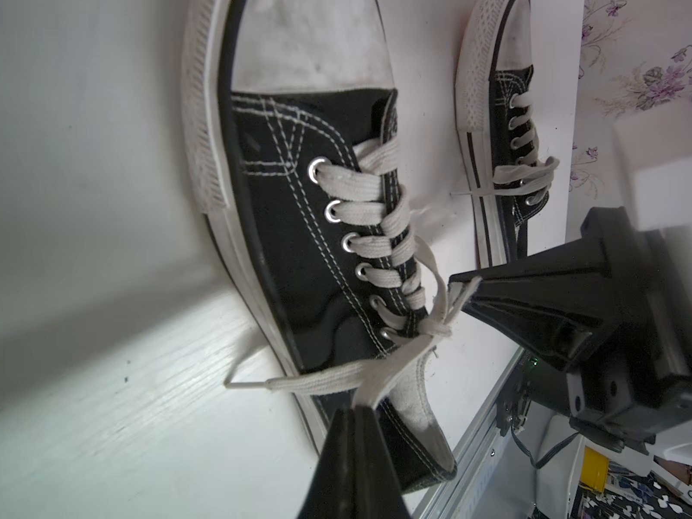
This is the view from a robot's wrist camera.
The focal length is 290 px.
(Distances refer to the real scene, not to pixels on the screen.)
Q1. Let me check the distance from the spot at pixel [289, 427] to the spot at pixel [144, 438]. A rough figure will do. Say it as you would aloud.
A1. seven centimetres

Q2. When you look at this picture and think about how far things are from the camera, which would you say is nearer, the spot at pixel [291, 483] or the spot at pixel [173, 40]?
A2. the spot at pixel [173, 40]

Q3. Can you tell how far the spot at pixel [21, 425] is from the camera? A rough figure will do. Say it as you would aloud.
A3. nine centimetres

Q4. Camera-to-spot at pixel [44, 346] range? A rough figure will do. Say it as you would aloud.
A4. nine centimetres

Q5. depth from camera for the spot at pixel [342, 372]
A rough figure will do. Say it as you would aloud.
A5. thirteen centimetres

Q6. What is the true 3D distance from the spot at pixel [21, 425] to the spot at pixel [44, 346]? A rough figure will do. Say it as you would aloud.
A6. two centimetres

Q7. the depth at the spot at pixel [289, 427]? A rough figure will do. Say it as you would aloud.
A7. sixteen centimetres

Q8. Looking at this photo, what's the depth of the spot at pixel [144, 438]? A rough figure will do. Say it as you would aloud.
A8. twelve centimetres

